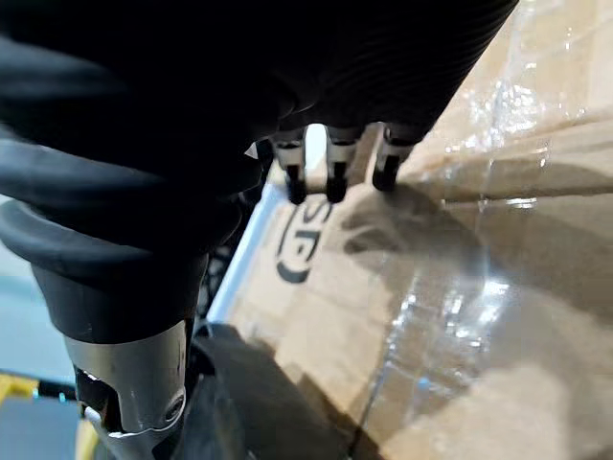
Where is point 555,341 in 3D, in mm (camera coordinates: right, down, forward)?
(68, 26, 76)

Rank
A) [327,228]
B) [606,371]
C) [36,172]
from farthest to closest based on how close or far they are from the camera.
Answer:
[327,228]
[606,371]
[36,172]

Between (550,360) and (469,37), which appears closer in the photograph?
(469,37)

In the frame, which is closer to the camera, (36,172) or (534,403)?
(36,172)

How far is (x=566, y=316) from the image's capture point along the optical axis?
0.076 metres

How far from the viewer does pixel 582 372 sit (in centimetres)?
6.9

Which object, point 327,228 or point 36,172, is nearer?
point 36,172

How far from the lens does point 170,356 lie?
0.063 m

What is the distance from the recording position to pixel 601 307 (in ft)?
0.231

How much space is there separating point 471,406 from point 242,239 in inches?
11.78

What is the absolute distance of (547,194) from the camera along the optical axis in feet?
0.299

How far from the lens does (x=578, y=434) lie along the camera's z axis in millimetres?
65

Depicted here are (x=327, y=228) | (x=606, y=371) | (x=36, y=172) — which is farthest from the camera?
(x=327, y=228)

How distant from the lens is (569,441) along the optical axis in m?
0.066

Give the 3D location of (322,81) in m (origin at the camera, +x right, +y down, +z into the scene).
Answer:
(0.005, -0.034, 0.062)

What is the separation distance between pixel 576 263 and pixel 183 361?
10.7 cm

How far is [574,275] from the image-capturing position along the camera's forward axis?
0.077 m

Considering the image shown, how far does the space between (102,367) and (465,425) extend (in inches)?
3.85

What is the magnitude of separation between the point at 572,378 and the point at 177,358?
0.313 feet

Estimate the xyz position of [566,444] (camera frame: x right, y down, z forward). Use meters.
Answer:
(0.063, 0.048, 0.066)

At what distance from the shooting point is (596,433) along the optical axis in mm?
63

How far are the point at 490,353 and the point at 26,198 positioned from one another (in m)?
0.116
